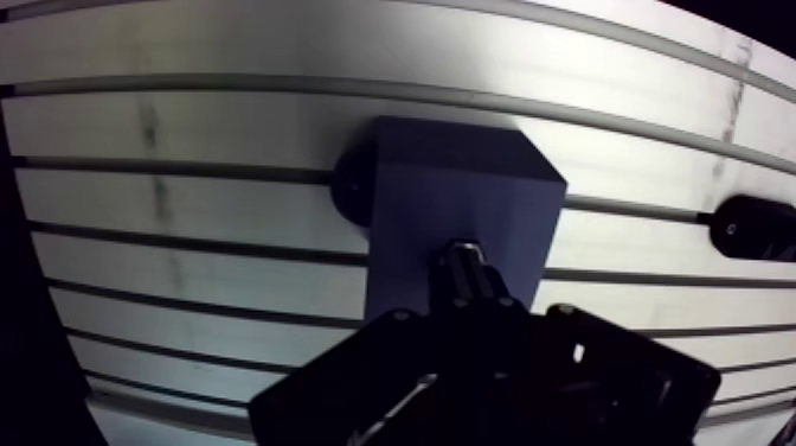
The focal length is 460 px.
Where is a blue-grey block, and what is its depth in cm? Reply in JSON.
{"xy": [468, 183], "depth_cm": 16.5}
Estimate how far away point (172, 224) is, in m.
0.257
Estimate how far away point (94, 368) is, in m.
0.327
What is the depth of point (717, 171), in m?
0.232
